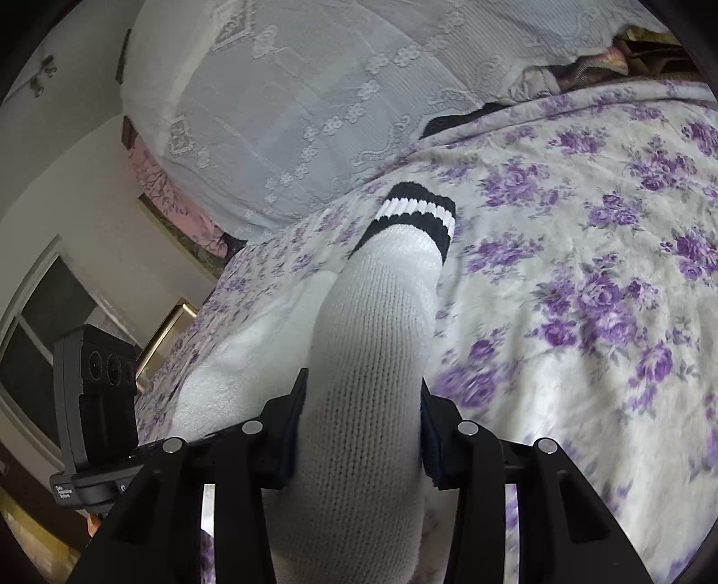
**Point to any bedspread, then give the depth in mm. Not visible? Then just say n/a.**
[584, 270], 125 mm

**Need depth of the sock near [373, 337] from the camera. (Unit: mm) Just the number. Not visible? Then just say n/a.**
96

